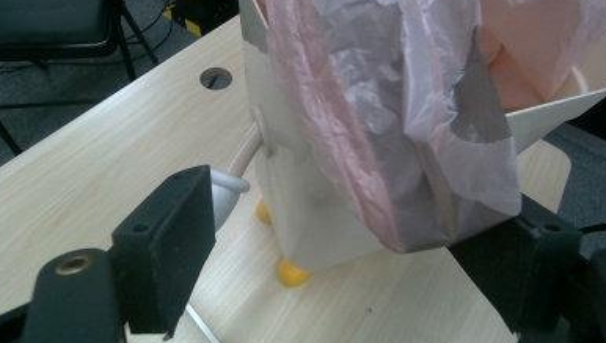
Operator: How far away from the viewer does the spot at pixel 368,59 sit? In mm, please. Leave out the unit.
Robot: 69
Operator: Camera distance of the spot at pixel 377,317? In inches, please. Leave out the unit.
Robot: 14.8
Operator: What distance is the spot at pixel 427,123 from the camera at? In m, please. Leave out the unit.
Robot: 0.066
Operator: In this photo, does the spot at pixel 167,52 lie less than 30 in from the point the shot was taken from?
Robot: No.
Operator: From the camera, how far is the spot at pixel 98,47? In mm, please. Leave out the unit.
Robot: 890
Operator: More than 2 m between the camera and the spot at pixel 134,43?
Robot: No.
